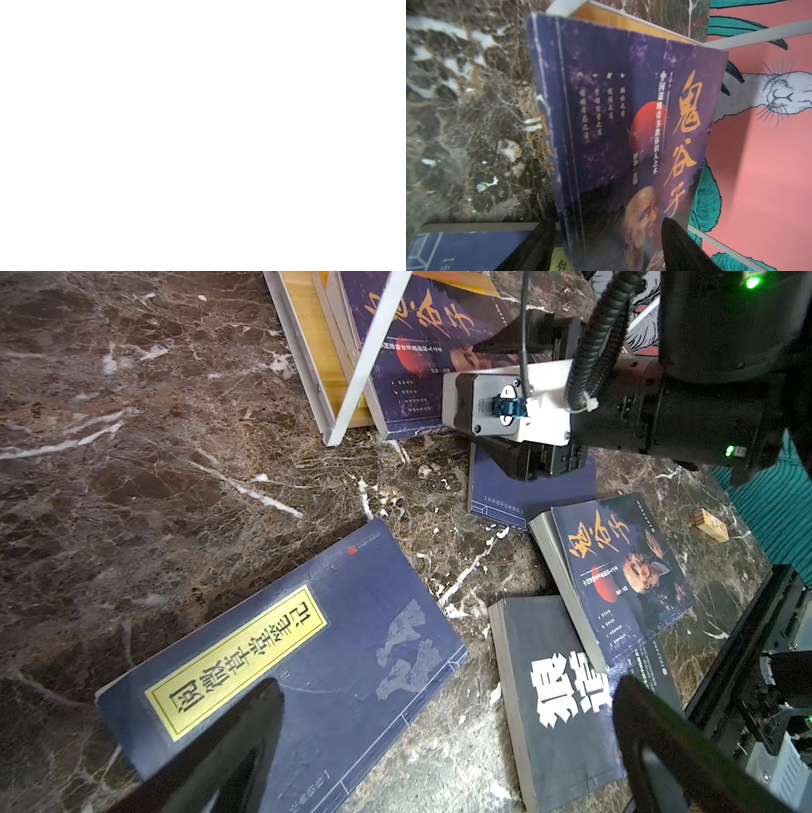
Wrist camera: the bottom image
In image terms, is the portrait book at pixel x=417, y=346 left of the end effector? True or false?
true
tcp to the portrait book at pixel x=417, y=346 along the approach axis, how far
26.3 centimetres
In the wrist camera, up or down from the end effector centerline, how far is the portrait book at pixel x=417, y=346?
6.8 centimetres up
